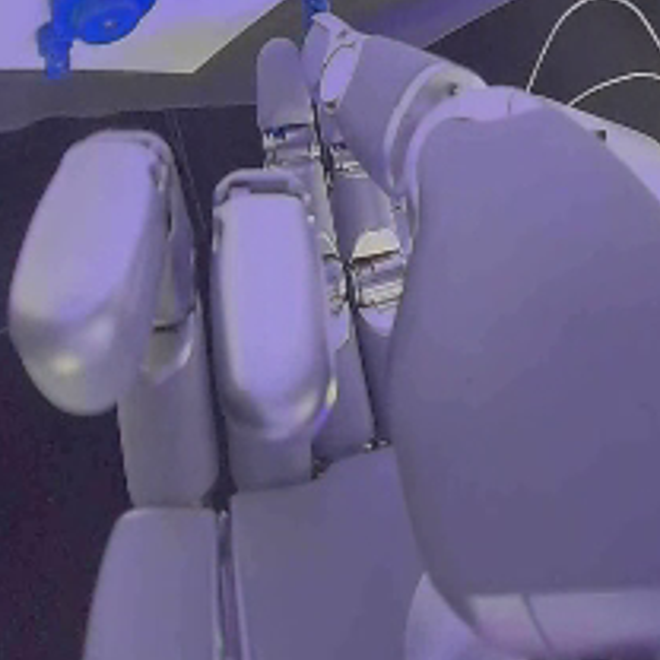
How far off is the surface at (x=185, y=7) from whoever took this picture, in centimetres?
~25.8 cm
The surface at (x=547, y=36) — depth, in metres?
~0.534 m
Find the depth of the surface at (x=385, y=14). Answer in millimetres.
~428 mm
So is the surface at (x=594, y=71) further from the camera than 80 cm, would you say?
no
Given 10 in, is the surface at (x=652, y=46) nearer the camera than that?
no
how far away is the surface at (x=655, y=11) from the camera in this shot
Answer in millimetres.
~462 mm
